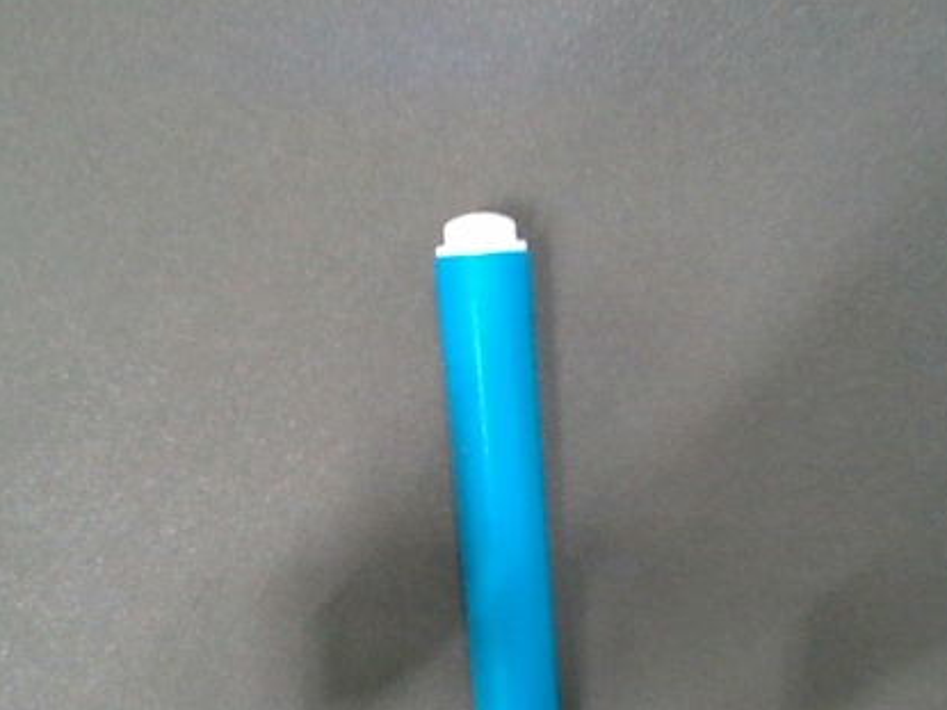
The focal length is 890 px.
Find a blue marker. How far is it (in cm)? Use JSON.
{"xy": [484, 263], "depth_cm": 13.9}
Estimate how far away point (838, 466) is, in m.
0.158
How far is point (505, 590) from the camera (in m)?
0.152
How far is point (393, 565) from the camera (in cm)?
16.3
